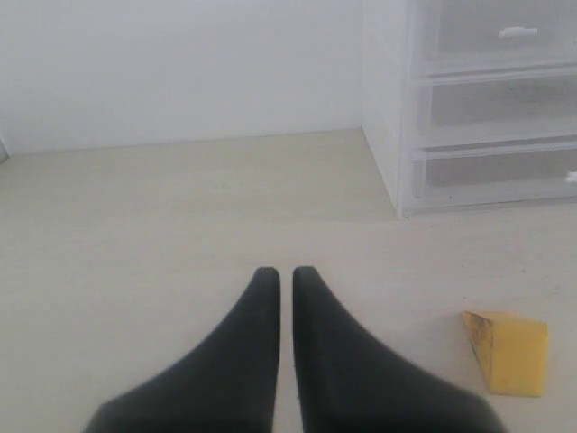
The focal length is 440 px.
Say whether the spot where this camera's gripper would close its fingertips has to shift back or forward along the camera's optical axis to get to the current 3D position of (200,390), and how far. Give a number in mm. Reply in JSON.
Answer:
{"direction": "back", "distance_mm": 60}

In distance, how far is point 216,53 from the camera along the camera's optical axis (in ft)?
1.963

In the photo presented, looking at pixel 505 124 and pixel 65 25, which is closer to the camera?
pixel 505 124

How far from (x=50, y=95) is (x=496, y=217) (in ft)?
1.934

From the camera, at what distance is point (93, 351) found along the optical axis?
0.342m

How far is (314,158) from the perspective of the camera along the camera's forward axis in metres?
0.590

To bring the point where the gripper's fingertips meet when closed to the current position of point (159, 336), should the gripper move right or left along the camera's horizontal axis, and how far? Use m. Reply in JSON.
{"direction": "left", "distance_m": 0.102}

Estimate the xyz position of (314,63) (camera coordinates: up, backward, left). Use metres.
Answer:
(0.181, -0.607, -0.037)

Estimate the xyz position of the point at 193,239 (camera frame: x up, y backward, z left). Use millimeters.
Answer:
(-44, -456, 96)

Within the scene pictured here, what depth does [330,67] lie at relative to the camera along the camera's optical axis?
610 millimetres

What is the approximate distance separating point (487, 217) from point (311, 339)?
1.373 feet

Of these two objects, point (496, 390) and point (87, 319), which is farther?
point (87, 319)

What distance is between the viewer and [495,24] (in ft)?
1.234

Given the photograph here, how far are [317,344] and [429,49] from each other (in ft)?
1.197

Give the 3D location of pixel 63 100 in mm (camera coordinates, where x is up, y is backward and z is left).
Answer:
(134, -628, 313)

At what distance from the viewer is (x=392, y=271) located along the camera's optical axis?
1.284 ft

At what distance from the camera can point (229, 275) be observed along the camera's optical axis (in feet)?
1.324

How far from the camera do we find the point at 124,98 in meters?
0.628

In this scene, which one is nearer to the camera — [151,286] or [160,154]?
[151,286]

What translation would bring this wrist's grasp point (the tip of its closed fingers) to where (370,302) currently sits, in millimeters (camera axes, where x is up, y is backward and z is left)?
(-55, -243, -66)

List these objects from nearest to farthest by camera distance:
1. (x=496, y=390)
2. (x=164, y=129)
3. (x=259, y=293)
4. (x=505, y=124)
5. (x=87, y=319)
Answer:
1. (x=259, y=293)
2. (x=496, y=390)
3. (x=87, y=319)
4. (x=505, y=124)
5. (x=164, y=129)

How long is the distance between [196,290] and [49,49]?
1.362ft

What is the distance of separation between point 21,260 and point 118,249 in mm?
96

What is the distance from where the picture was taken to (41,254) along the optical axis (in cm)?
45.3

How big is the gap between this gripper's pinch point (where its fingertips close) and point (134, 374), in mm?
249

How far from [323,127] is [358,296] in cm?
33.9

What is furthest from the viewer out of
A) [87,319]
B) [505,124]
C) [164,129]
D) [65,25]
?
[164,129]
